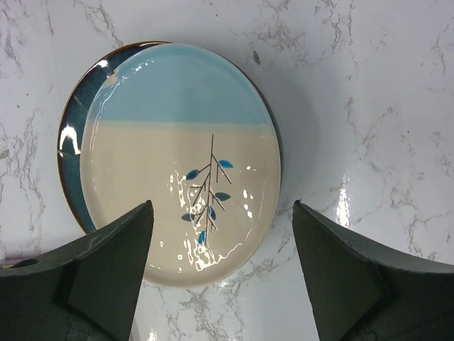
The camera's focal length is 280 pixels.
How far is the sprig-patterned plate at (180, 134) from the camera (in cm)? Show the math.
Actual size ≈ 20.0 cm
Edge pixels: (180, 45), (180, 286)
Size in the image = 286 - 45 = 241 px
Depth = focal length * actual size / size in the image = 280 * 20.0 / 241 = 23.2 cm
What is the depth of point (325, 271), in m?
0.101
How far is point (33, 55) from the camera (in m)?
0.333
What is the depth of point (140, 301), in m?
0.324
